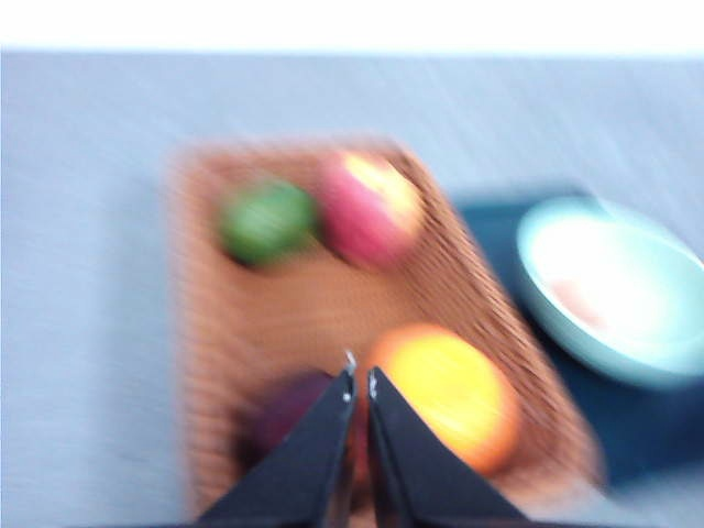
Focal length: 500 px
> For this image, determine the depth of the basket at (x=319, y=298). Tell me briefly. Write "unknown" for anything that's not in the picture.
The basket at (x=319, y=298) sits about 370 mm away.
